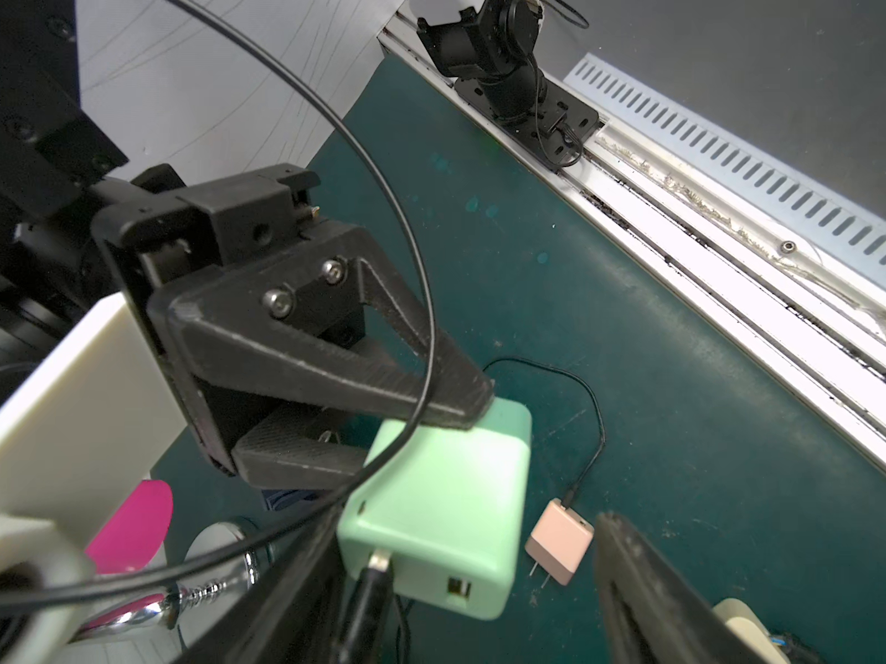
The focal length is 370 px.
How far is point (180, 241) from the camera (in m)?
0.106
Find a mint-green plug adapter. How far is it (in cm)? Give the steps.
Pixel: (436, 510)
Endpoints: (375, 474), (521, 517)
Size in pixels = √((521 − 375)² + (517 − 474)²) = 152 px
True size ≈ 3.6 cm
Depth = focal length × true size ÷ size in pixels = 370 × 3.6 ÷ 152 = 8.8 cm
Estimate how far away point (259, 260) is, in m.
0.110
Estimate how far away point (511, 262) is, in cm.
40.1
